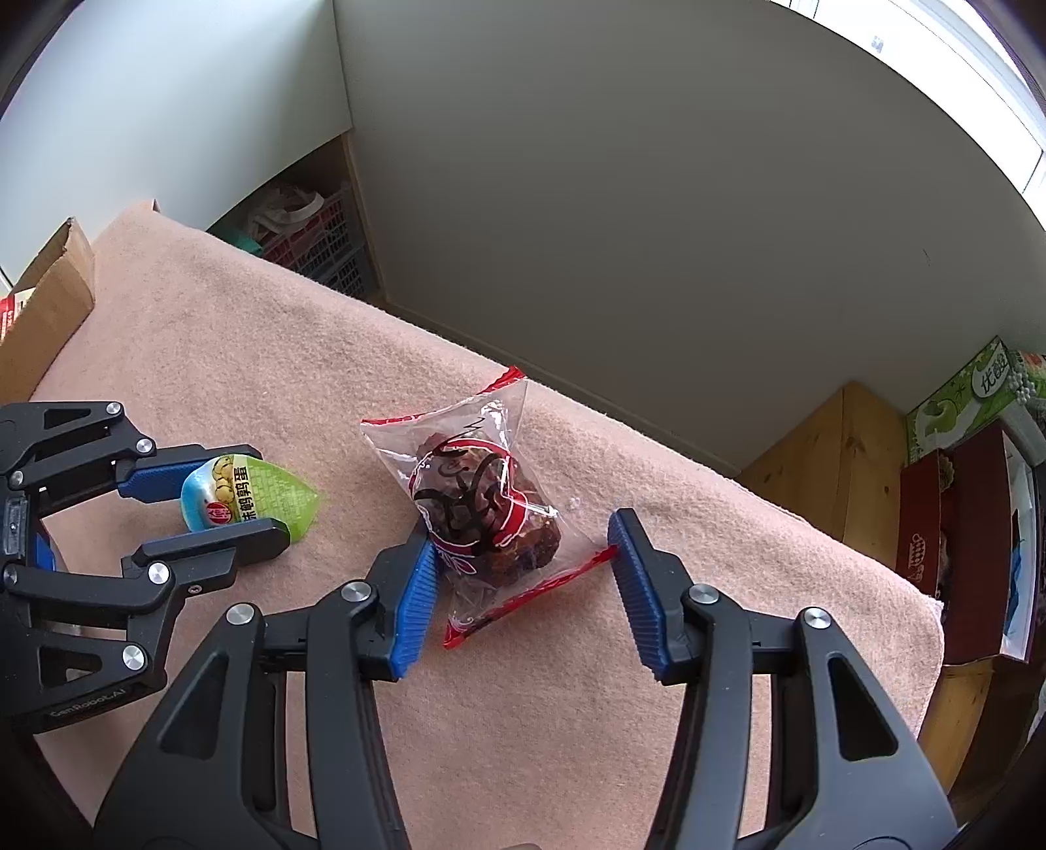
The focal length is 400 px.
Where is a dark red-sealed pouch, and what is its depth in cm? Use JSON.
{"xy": [506, 544], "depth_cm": 9.5}
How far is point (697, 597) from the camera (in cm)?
7.1
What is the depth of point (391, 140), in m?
0.554
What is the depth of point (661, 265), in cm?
53.5
